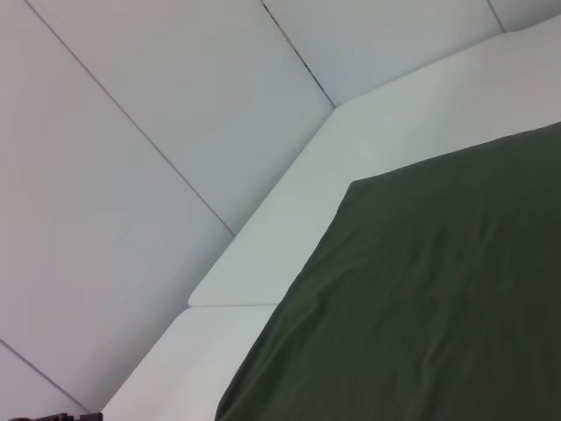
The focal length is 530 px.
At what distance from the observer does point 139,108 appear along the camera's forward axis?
910mm

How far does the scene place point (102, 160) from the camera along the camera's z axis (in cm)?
86.9

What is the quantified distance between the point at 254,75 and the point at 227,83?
6.6 cm

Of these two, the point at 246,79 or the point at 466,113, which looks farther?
the point at 246,79

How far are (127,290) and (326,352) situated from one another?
1.501 feet

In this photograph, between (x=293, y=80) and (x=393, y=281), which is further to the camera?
(x=293, y=80)

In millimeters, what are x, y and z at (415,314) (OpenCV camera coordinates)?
(121, 95, 495)

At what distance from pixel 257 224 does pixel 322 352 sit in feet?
1.419

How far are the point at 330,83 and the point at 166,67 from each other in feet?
1.167

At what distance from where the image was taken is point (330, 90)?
113.7 cm

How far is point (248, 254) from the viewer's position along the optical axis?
0.862m

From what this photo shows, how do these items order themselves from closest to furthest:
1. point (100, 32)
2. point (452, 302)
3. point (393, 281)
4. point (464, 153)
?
point (452, 302), point (393, 281), point (464, 153), point (100, 32)

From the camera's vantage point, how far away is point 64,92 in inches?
33.09

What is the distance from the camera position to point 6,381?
76.6 centimetres

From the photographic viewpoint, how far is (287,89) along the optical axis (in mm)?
1092

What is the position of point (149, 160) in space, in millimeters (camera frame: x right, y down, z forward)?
(-234, -90, 916)

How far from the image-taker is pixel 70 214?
835 millimetres

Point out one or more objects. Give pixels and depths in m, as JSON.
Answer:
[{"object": "shirt", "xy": [438, 299], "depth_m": 0.492}]
